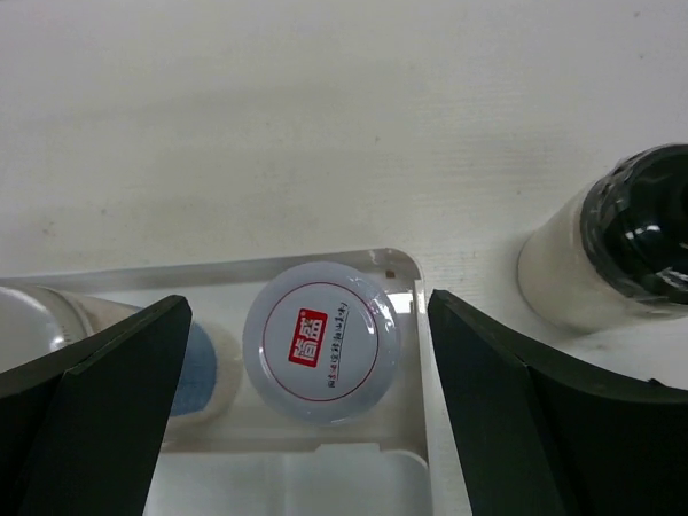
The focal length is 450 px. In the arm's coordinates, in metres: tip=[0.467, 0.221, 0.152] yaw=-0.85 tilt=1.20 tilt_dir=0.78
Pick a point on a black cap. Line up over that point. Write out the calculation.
Black cap: pixel (635, 206)
Spot straight below the gripper: (321, 315)
Offset right in the image: about 0.111 m
Offset up in the image: about 0.030 m
Image right, in the arm's axes = (cos(yaw), sin(yaw)) = (cos(-0.85), sin(-0.85)) = (0.660, -0.751)
Image up, in the arm's axes = (-sin(yaw), cos(yaw)) = (0.751, 0.660)
Move = offset right * image right + offset up * image up = 0.111 * (0.660, -0.751) + 0.030 * (0.751, 0.660) = (0.096, -0.064) m
New position = tip + move = (0.467, 0.221) + (0.096, -0.064) = (0.563, 0.157) m
Distance to move = sqrt(0.096^2 + (-0.064)^2) = 0.115 m
Lined up already (within 0.02 m)? 0.115 >= 0.02, so no
